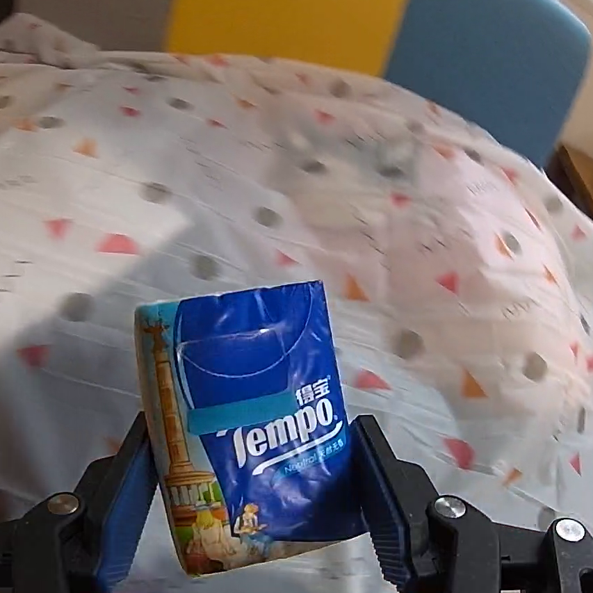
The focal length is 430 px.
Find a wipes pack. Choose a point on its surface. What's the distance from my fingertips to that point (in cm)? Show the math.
Where the fingertips would meet: at (253, 419), depth ≈ 13.1 cm
Wipes pack: at (240, 377), depth ≈ 10.0 cm
Forward = object depth - fingertip depth = 10.0 - 13.1 = -3.1 cm
Right of the fingertips ≈ -0.3 cm
Down from the fingertips ≈ -1.8 cm
Straight-line distance = √(forward² + right² + down²) = √((-3.1)² + (-0.3)² + (-1.8)²) = 3.6 cm
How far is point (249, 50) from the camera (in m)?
0.65
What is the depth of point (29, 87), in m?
0.53
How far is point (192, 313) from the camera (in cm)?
10.3
